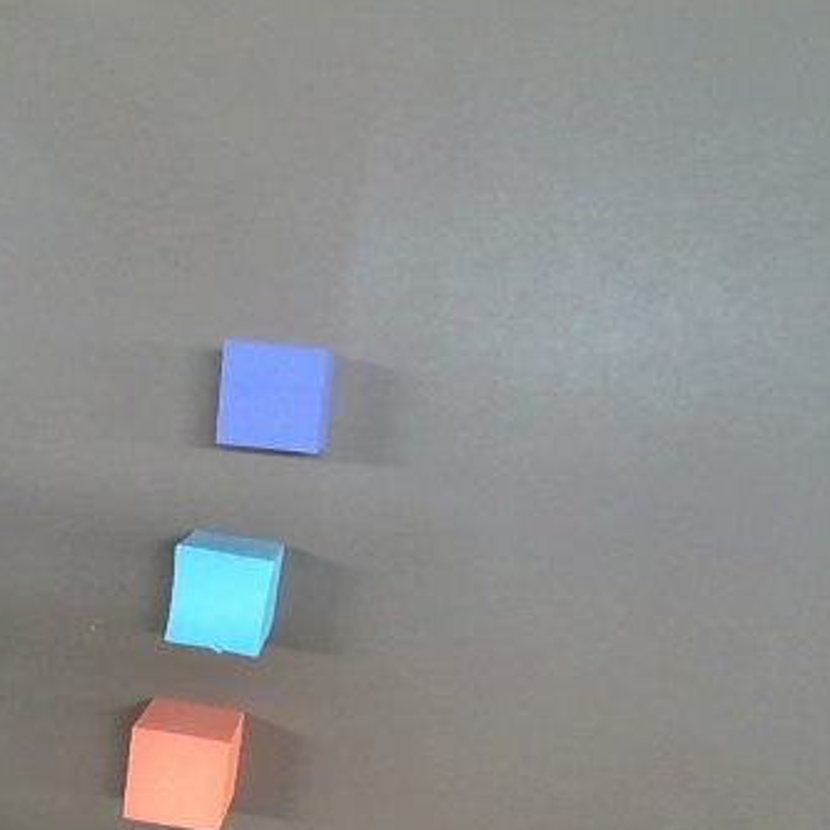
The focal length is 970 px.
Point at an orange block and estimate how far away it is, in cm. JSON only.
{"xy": [188, 741], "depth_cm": 59.9}
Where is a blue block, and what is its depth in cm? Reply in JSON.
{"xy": [225, 574], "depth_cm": 57.2}
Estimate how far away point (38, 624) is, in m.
0.652
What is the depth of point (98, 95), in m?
0.594
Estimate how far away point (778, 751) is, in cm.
62.8
